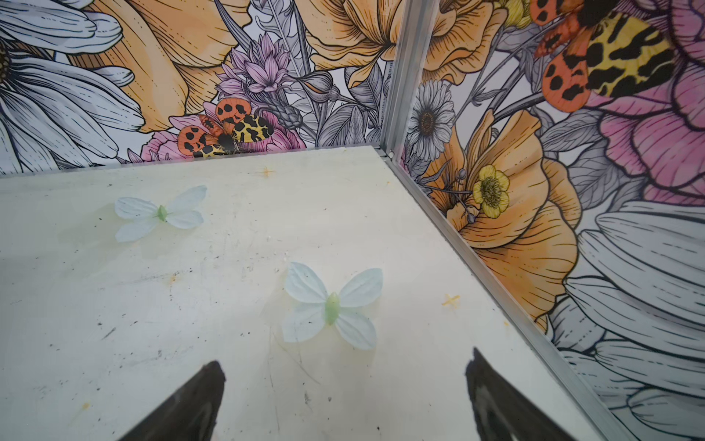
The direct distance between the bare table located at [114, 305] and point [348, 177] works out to 302 mm.
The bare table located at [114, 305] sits 221 mm from the camera.
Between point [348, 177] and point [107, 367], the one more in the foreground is point [107, 367].
